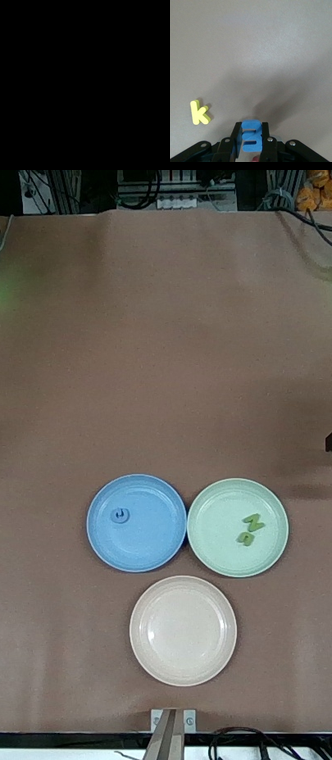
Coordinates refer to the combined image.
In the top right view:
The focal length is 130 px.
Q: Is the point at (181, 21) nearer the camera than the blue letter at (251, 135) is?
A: No
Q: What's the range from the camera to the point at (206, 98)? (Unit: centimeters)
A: Close to 18.3cm.
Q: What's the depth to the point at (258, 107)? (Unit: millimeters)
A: The point at (258, 107) sits about 175mm away.
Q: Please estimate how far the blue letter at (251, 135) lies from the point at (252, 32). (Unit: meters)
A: 0.123m
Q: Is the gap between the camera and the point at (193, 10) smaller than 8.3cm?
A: No
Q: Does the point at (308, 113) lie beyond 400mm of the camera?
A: No
